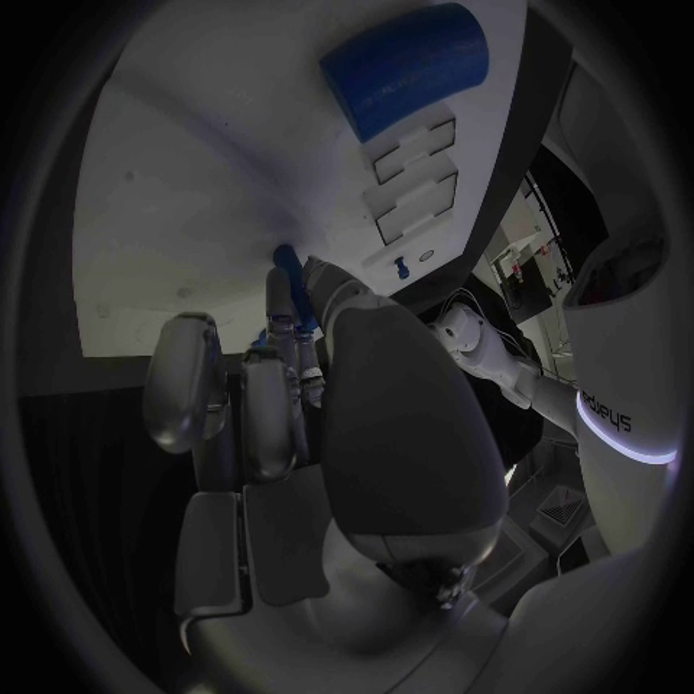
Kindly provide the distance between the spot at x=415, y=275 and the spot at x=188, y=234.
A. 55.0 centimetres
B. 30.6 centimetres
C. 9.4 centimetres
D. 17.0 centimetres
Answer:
B
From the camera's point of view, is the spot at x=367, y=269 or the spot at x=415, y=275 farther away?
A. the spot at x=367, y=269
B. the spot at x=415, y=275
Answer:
B
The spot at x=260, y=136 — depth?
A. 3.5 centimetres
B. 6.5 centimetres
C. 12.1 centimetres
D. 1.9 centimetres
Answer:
B
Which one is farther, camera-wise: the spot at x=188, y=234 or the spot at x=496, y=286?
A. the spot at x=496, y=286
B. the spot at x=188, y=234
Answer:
A
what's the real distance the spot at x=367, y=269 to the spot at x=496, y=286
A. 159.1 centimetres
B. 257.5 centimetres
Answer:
A
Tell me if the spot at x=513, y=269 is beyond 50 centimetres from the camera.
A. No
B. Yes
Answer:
B
